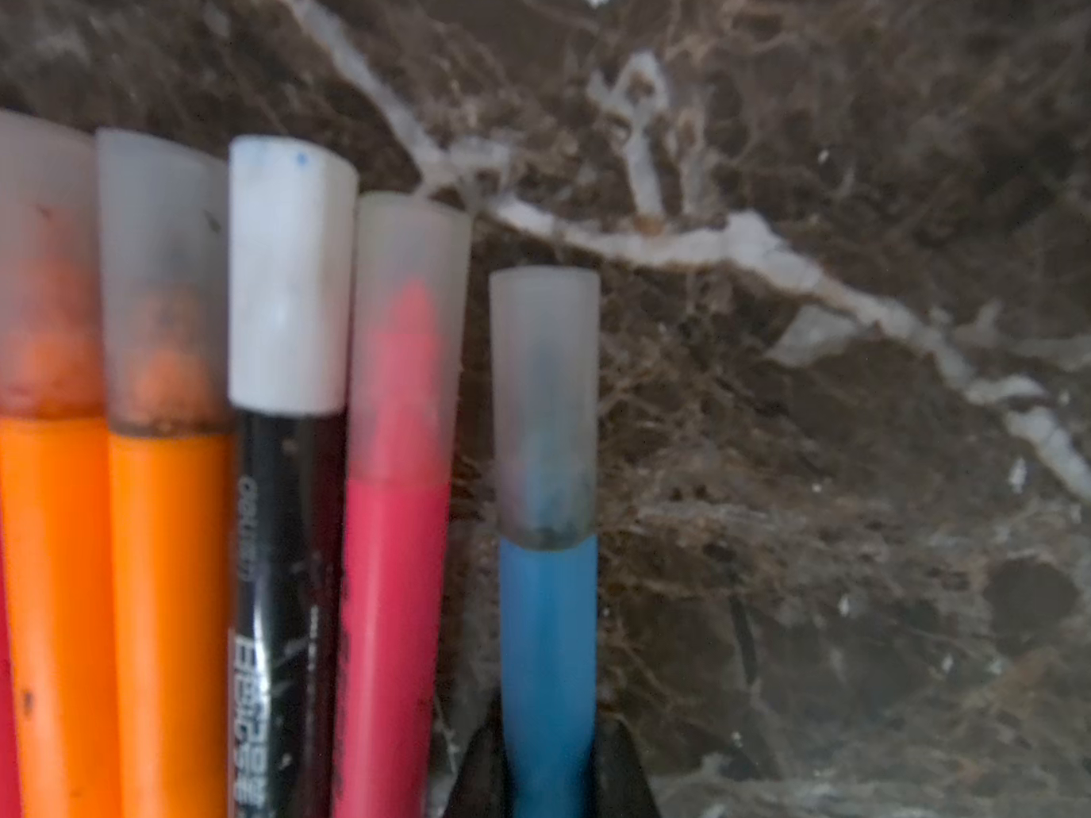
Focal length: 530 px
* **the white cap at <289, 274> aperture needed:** 1.6 centimetres
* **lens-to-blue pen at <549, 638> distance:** 7.7 centimetres
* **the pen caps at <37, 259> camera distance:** 6.9 centimetres
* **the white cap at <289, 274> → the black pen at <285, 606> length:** 4.3 centimetres
